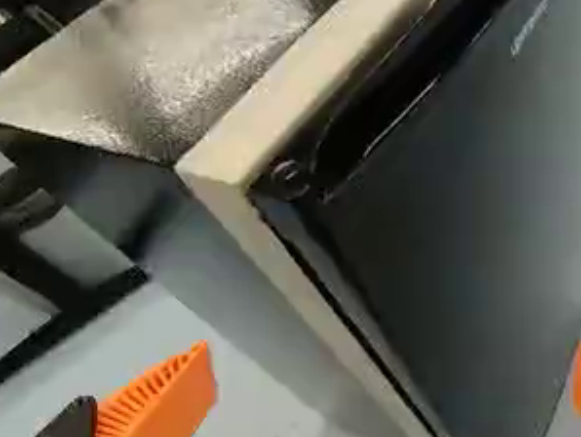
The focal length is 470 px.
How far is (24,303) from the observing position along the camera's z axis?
1681 millimetres

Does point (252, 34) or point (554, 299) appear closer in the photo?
point (252, 34)

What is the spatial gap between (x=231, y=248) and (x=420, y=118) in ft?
0.46

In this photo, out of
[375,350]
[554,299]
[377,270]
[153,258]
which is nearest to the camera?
[377,270]

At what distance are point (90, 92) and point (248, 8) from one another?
0.12 meters

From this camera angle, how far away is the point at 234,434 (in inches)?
39.38

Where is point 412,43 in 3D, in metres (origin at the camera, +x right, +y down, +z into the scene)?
(0.067, -0.096, 0.255)

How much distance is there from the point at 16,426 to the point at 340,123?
141.8cm

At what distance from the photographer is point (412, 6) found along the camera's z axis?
0.27 metres

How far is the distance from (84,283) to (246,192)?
1420 millimetres

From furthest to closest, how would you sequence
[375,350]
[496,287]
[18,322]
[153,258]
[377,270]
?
[18,322] > [153,258] > [496,287] > [375,350] > [377,270]

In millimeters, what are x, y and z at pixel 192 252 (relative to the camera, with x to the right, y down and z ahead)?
(-70, 26, 369)

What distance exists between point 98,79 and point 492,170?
293 mm

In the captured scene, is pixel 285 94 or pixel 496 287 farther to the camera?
pixel 496 287

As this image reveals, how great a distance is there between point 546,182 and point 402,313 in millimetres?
262

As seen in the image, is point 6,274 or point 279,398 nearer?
point 279,398

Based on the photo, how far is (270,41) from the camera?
30.9 centimetres

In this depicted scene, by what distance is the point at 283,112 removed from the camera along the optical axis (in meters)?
0.24

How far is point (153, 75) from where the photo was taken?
346 millimetres

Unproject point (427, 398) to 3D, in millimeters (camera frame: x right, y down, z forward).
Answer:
(105, 141, 341)

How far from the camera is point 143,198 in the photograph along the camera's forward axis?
1.066 feet

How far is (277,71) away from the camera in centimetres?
27.2

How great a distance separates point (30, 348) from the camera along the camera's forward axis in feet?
4.83
